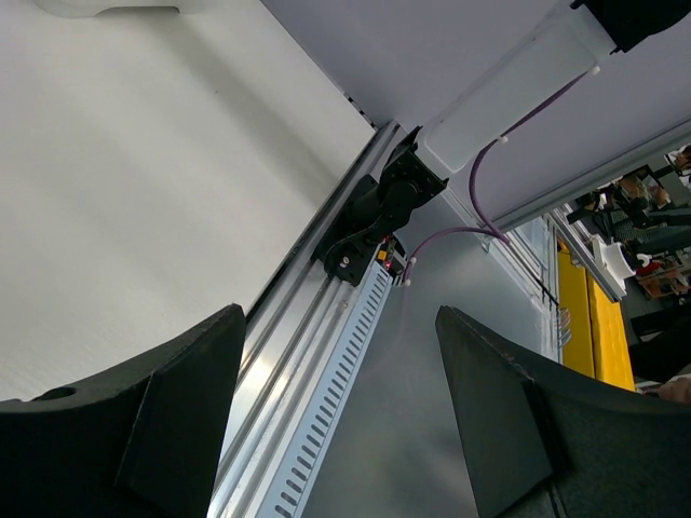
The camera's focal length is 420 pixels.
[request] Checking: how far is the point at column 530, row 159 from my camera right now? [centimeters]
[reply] 75.8 centimeters
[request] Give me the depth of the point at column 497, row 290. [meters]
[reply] 0.800 meters
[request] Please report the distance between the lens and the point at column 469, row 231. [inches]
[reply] 31.8 inches
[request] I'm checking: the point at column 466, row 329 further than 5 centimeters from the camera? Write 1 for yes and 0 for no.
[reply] 1
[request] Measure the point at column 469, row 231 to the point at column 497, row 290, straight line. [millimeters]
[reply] 125 millimeters
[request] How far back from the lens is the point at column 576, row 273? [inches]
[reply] 111.4 inches
